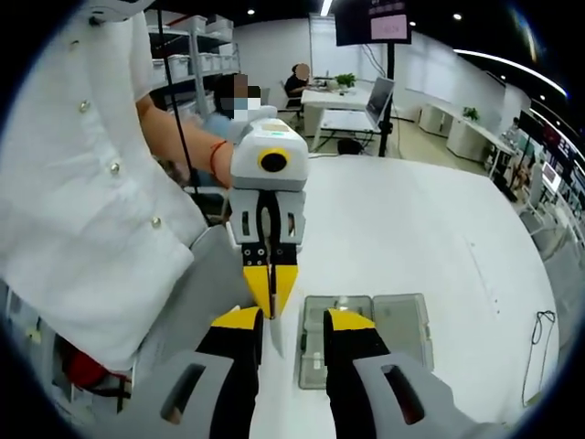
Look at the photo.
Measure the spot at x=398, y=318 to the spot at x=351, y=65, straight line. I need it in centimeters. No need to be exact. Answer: Roughly 509 cm in a straight line.
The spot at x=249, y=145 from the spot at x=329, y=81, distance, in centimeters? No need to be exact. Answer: roughly 331 cm
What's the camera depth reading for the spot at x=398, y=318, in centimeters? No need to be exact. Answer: Depth: 28 cm.
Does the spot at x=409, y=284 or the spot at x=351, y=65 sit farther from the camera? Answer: The spot at x=351, y=65 lies farther out.
